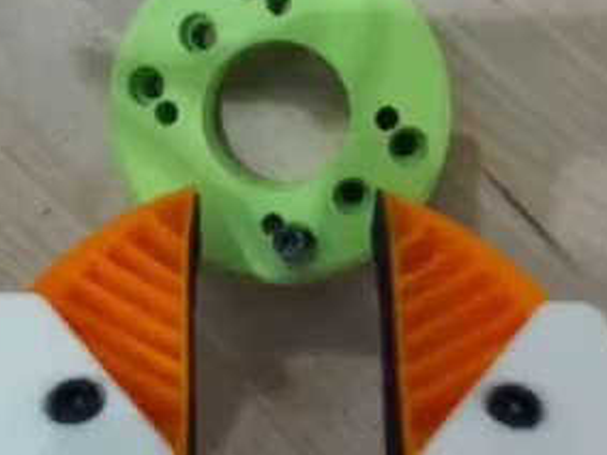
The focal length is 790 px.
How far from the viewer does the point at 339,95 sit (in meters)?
0.221

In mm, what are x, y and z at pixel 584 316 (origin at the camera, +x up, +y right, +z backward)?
(-18, 58, -163)

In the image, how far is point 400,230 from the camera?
0.184m

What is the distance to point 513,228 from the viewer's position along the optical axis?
0.739ft

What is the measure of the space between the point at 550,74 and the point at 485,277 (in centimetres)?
7.6

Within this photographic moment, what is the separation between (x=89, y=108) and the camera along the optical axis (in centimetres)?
22.6

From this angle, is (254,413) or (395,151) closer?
(395,151)

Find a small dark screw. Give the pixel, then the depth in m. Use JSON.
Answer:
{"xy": [290, 239], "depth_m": 0.209}

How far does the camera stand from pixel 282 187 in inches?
8.16

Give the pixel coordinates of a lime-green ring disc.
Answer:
(279,93)

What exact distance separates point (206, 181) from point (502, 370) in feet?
0.308

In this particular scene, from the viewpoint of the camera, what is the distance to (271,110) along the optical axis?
0.727 feet

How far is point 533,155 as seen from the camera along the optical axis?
223mm

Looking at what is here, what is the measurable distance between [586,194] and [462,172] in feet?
0.116

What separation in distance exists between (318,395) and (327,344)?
0.051ft

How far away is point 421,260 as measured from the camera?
0.595 ft

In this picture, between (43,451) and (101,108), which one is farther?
(101,108)

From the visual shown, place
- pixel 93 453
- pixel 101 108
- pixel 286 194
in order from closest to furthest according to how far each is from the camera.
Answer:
pixel 93 453 < pixel 286 194 < pixel 101 108

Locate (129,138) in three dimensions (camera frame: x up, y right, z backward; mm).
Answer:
(24, -46, -207)
